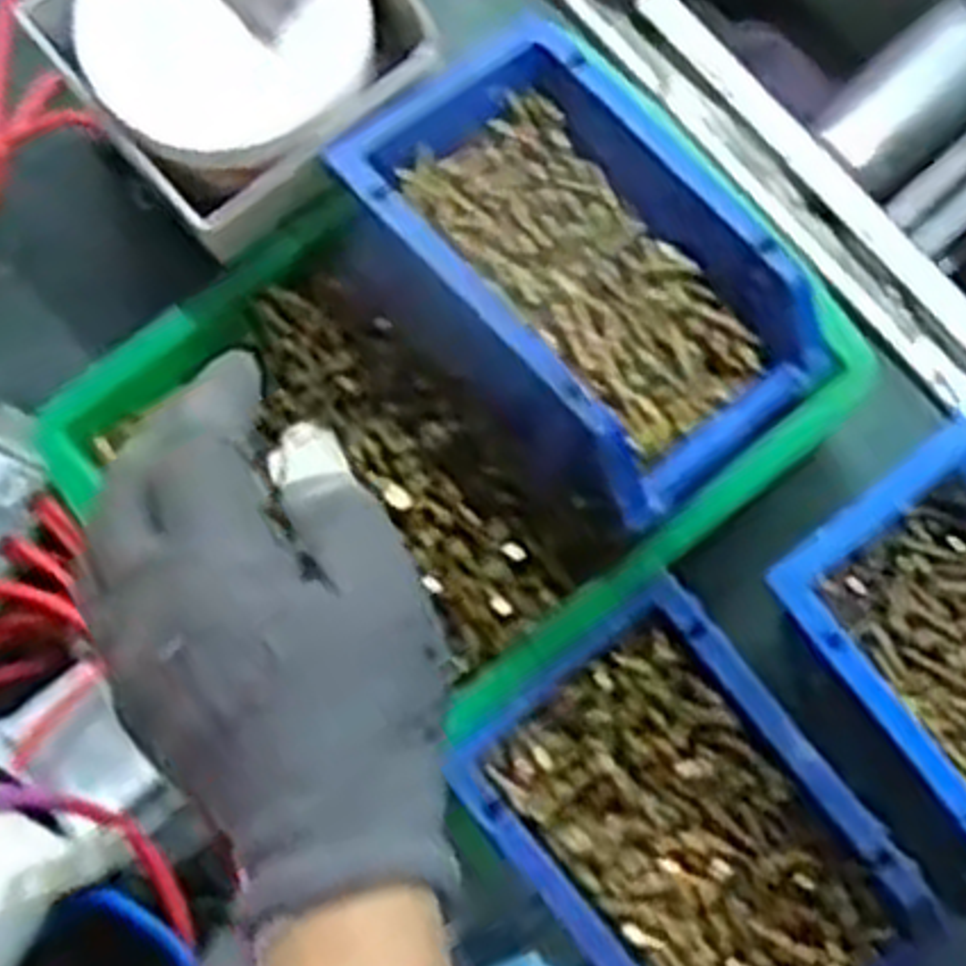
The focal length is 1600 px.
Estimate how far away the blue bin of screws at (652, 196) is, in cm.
56.0
